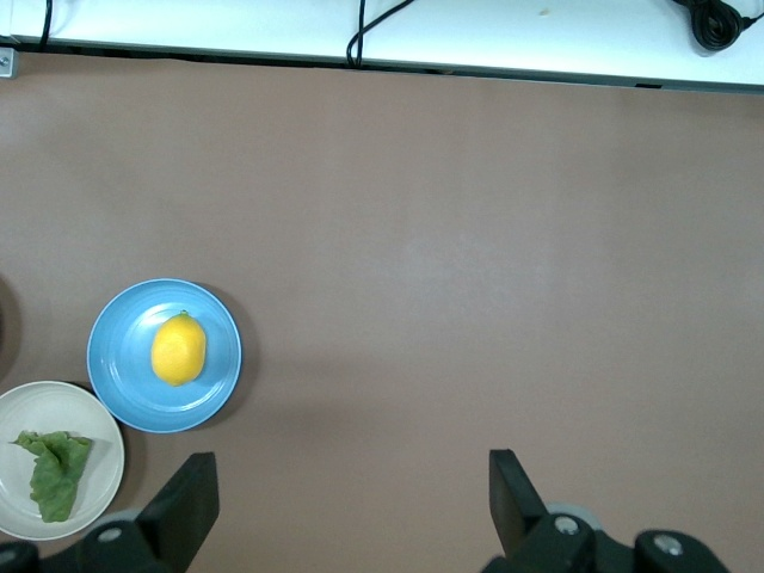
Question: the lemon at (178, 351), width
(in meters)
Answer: 0.061

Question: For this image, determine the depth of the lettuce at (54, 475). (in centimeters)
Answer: 58.1

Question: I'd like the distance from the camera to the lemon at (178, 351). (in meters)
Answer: 0.556

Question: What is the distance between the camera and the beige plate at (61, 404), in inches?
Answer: 23.8

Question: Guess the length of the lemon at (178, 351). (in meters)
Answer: 0.087

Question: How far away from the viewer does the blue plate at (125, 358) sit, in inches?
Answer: 24.0

